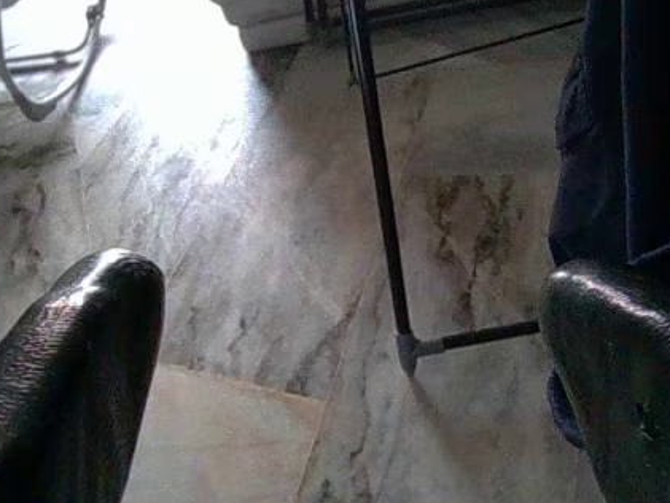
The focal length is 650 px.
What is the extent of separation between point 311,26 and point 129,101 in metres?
0.38

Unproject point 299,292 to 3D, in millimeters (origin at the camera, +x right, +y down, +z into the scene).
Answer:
(-49, 57, 898)

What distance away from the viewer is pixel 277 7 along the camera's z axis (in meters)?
1.21

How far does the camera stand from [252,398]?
0.81 m

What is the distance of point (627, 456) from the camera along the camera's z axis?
80 millimetres

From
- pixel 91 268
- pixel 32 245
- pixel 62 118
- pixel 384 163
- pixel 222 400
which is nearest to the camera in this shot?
pixel 91 268

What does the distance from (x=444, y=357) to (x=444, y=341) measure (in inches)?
1.66

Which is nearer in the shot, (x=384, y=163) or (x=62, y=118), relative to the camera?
(x=384, y=163)

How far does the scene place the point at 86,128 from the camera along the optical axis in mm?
1203

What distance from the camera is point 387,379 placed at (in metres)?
0.80

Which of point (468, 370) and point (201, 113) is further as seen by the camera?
point (201, 113)

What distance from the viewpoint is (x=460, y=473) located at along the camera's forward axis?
2.366 feet

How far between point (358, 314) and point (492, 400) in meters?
0.20

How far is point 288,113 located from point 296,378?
0.52 m

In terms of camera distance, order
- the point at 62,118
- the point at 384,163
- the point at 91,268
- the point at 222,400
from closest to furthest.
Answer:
the point at 91,268, the point at 384,163, the point at 222,400, the point at 62,118

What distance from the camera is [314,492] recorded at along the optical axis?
72.6 cm

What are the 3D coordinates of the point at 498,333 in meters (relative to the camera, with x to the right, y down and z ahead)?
(0.197, 0.099, 0.778)

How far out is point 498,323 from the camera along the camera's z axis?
83.1 cm

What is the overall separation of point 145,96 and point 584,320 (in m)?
1.26

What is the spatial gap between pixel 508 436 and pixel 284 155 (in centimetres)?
57.8

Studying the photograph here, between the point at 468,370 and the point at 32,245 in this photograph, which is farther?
the point at 32,245

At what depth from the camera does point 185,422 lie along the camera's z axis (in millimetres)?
796

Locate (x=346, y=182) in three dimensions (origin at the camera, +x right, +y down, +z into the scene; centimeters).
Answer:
(1.8, -10.9, 102.1)
